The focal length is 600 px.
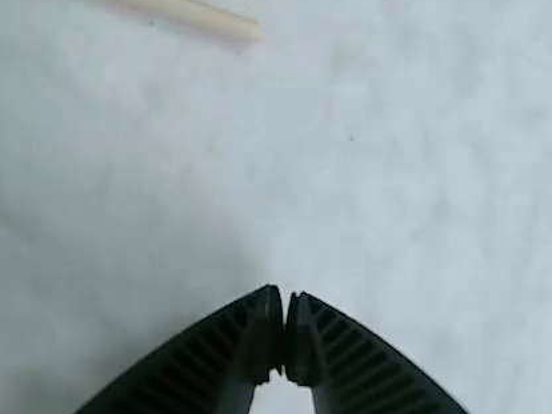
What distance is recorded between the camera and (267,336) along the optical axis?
0.396 feet

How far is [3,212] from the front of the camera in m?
0.151

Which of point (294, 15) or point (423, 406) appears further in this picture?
point (294, 15)

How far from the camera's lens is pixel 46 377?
0.149m

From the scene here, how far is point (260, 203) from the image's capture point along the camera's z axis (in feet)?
0.533

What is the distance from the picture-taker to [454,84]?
17.6 cm

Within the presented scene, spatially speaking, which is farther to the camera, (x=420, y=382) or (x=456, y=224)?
(x=456, y=224)

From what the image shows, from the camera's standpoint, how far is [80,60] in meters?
0.157

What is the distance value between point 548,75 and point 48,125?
0.145 metres

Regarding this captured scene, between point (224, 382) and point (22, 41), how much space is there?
104mm

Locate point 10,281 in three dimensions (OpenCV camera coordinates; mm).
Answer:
(-64, 18, 150)

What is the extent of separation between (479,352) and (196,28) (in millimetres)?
119

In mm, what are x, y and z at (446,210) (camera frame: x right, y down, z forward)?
(49, 1, 171)

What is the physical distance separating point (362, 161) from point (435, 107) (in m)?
0.028

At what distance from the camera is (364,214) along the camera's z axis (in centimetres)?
16.7

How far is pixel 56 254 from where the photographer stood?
0.152 meters

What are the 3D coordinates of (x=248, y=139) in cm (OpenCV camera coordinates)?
(-0.7, -1.9, 16.4)

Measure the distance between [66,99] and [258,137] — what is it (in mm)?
50

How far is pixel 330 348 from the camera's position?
110 millimetres

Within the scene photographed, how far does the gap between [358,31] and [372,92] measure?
1.8 centimetres
